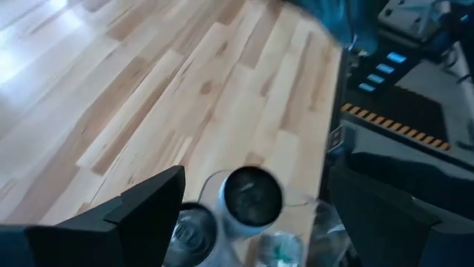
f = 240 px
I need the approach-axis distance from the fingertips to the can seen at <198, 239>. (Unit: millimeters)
54 millimeters.
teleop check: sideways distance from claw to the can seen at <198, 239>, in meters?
0.042 meters left.
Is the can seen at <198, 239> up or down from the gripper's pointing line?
Down.
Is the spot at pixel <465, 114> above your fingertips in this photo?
Yes.
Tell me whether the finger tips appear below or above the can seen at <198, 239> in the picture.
Above.
